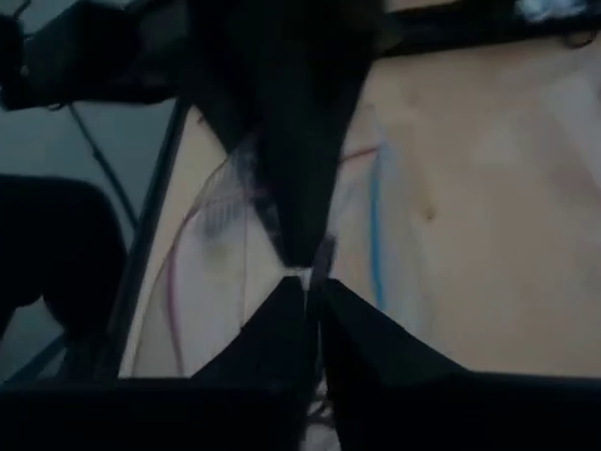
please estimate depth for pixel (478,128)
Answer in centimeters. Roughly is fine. approx. 40 centimeters
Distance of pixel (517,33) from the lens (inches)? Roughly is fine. approx. 19 inches
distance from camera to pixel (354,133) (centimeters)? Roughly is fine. approx. 42 centimeters
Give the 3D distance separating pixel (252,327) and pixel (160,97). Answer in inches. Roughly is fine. approx. 6 inches
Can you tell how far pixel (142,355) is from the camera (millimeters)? approx. 294 millimeters
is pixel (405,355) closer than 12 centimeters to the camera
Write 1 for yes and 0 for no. 1
